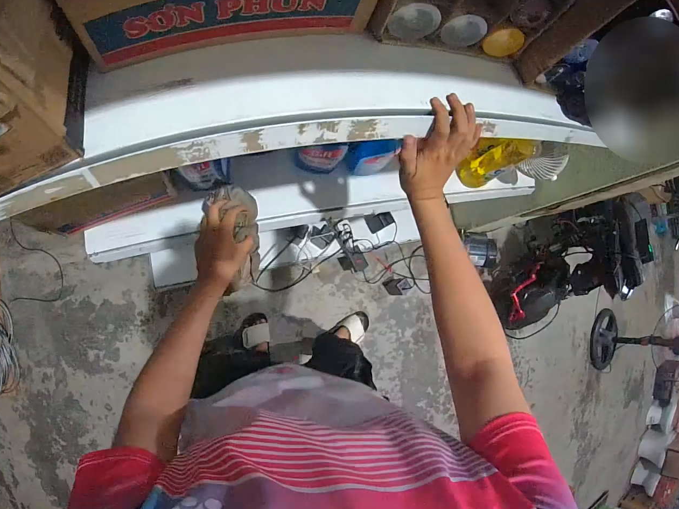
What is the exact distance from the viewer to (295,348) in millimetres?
1239

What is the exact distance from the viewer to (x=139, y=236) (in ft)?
1.867

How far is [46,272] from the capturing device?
95.9 cm

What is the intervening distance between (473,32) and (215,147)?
0.329 metres

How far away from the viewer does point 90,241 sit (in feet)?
1.765

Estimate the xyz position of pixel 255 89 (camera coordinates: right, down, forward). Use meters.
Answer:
(-0.072, -0.153, 0.271)

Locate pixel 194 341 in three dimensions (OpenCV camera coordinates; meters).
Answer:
(-0.181, 0.110, 0.380)

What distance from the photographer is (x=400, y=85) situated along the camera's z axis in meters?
0.319

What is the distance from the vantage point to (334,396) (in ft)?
1.117

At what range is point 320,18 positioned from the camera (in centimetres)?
26.5

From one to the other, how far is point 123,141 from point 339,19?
24.0cm

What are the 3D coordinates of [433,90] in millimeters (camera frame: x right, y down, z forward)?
(109, -181, 326)

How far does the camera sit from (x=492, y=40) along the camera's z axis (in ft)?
1.093

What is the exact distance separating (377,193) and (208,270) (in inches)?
15.80

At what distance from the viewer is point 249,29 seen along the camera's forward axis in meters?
0.251

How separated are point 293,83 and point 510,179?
74.9 cm

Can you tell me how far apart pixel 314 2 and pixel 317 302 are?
1.125 metres

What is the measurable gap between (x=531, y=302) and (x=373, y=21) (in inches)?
46.18
